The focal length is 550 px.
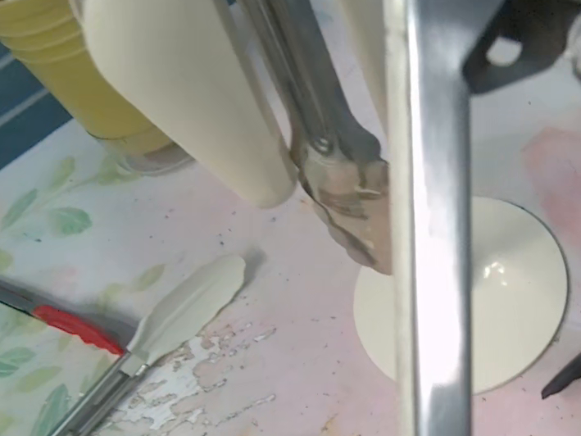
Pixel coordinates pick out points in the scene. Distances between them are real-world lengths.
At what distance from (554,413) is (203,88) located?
0.239m

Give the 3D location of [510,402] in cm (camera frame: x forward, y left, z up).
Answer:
(29.3, -12.7, -10.0)

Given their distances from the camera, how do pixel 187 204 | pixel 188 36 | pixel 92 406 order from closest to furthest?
pixel 188 36 < pixel 92 406 < pixel 187 204

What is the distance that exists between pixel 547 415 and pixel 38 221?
1.541 feet

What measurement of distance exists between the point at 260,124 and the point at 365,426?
19.9cm

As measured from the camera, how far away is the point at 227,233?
0.467 metres

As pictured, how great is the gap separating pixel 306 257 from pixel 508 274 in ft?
0.497

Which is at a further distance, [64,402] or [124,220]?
[124,220]

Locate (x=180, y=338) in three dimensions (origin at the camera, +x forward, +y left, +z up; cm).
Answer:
(41.7, 7.3, -8.2)

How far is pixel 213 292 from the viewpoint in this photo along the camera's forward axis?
1.377 feet

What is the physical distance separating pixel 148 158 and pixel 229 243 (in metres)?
0.117

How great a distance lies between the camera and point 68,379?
445mm

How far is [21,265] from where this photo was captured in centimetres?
54.1

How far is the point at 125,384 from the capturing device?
1.338 ft

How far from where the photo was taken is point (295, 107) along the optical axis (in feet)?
0.634

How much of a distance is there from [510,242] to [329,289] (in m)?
0.130

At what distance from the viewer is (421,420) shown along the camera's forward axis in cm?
6.4

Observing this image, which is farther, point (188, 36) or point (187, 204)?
point (187, 204)

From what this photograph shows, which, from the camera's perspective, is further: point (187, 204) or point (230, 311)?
point (187, 204)

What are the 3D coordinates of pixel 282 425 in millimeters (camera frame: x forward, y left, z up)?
(347, 4, -123)

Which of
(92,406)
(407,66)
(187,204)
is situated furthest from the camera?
(187,204)

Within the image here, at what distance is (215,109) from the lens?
190 millimetres

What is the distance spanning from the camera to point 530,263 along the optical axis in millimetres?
335
